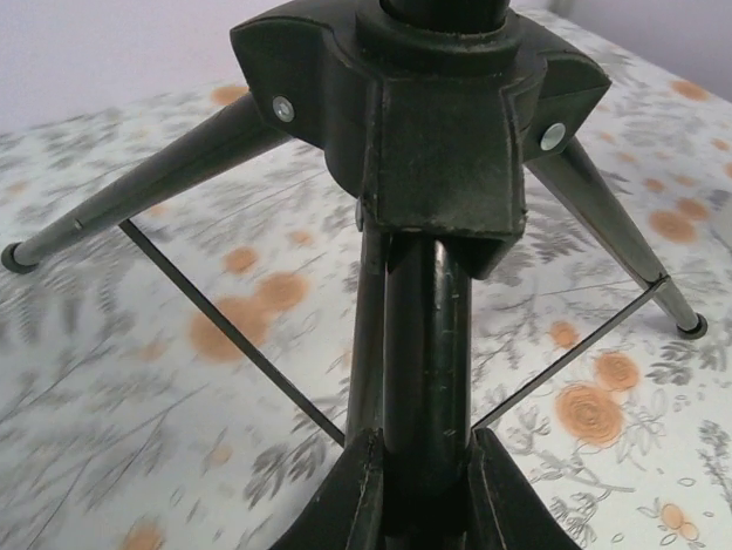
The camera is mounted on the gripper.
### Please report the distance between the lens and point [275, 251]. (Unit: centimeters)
35.7

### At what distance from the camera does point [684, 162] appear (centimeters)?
47.6

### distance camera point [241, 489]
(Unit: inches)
9.9

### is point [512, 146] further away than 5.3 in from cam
Nope.

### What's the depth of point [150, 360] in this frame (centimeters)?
29.5

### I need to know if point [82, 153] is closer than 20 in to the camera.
Yep.

